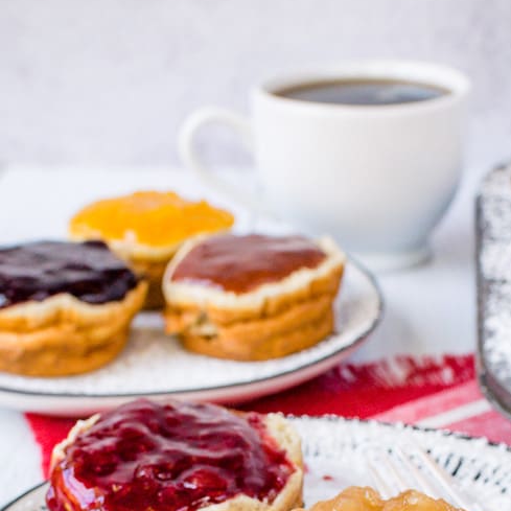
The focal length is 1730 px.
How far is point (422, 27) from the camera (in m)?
1.025
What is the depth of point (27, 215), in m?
0.873
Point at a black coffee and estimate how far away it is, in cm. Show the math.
Location: (363, 92)
Edge pixels: (275, 94), (446, 92)
Size in pixels = sqrt((446 - 275)^2 + (94 - 92)^2) = 171 px
Actual size ≈ 8.0 cm
Distance from the camera = focal length * actual size / size in pixels = 1730 * 8.0 / 171 = 80.9 cm
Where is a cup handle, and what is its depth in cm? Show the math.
Location: (200, 164)
Edge pixels: (196, 109), (253, 211)
Size in pixels = sqrt((253 - 196)^2 + (211 - 109)^2) = 117 px
Actual size ≈ 5.4 cm
Distance from the camera = focal length * actual size / size in pixels = 1730 * 5.4 / 117 = 79.8 cm
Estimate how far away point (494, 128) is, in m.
1.079
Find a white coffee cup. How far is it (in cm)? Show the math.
Location: (350, 159)
Edge pixels: (179, 146), (459, 167)
Size in pixels = sqrt((459 - 179)^2 + (167 - 146)^2) = 281 px
Actual size ≈ 12.5 cm
Distance from the camera = focal length * actual size / size in pixels = 1730 * 12.5 / 281 = 77.0 cm
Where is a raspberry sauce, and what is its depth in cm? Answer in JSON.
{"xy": [158, 474], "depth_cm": 53.7}
